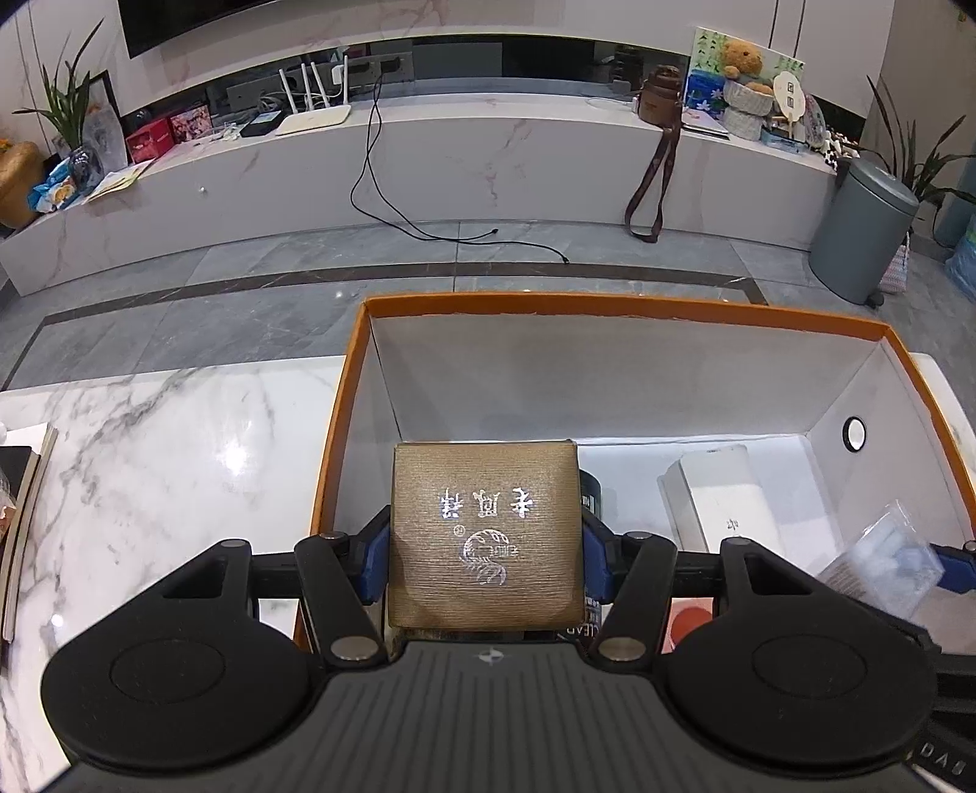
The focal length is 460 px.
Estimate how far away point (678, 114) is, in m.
0.891
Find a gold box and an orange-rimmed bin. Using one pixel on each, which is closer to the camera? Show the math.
Gold box: at (485, 525), depth ≈ 12.3 cm
Orange-rimmed bin: at (610, 304), depth ≈ 18.6 cm
Comparison: 12.3 < 18.6
Answer: gold box
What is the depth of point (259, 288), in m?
1.003
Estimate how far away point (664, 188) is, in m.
1.036
